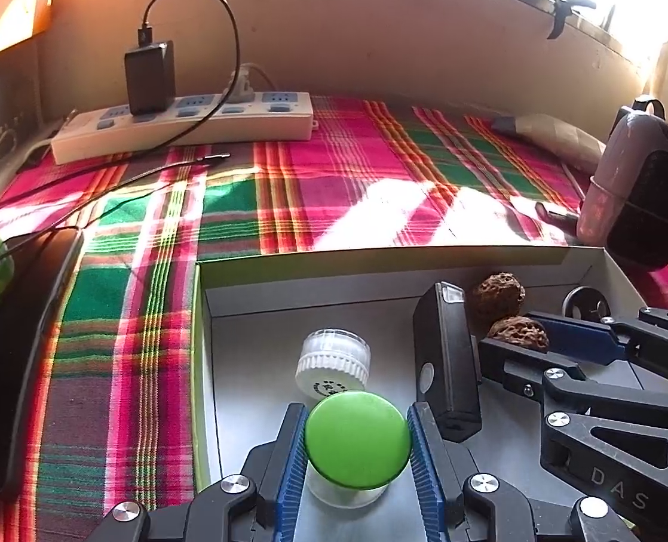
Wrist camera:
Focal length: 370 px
In camera coordinates, the spot at (158, 304) has a depth of 16.8 cm.
In camera coordinates, the spot at (525, 522) has a depth of 5.4 cm.
In camera coordinates, the spot at (64, 395) has a depth of 12.7 cm.
In camera coordinates, the spot at (394, 304) has a depth of 18.2 cm.
